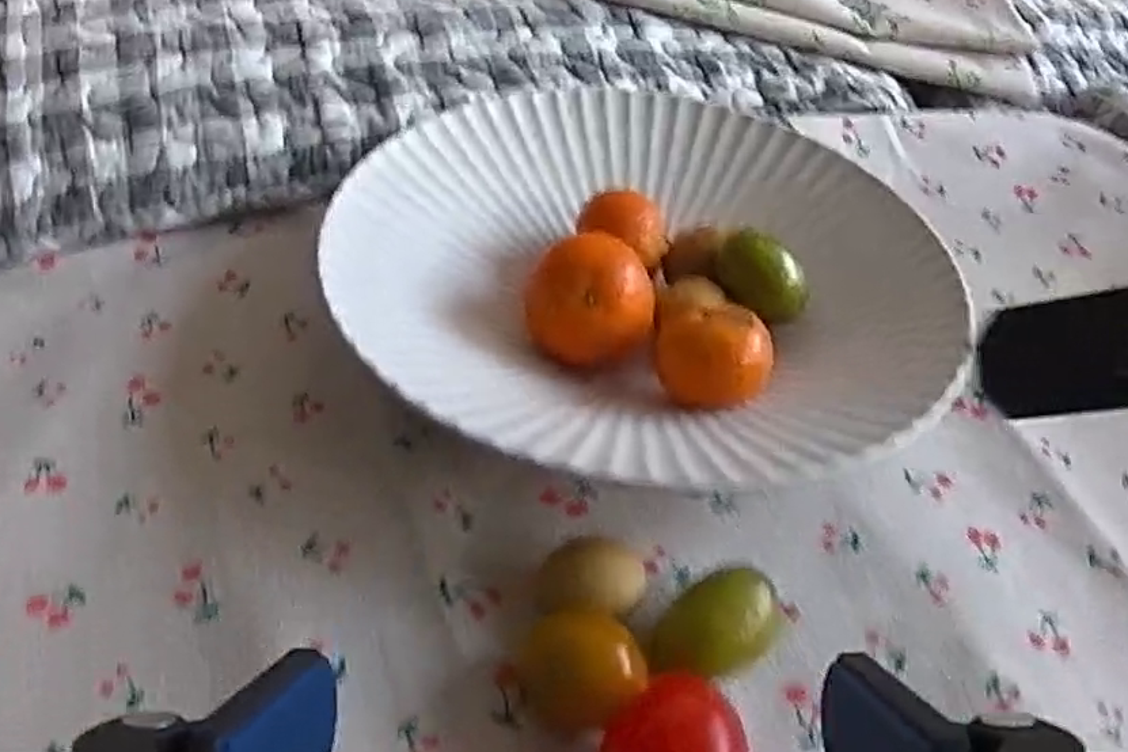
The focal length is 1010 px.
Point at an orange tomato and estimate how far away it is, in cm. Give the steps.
Pixel: (581, 667)
Edges: (528, 712), (624, 623)
Apparent size = √((624 − 528)² + (712 − 623)²) = 131 px
Physical size ≈ 3.2 cm
Distance = focal length × physical size ÷ apparent size = 1010 × 3.2 ÷ 131 = 24.7 cm
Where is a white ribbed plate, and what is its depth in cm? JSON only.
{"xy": [445, 211], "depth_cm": 35.5}
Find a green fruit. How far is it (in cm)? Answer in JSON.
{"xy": [762, 273], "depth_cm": 33.1}
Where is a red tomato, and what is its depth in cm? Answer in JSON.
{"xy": [673, 751], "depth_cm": 21.7}
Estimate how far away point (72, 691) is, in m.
0.234
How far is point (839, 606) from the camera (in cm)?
28.1
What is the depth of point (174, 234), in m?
0.363
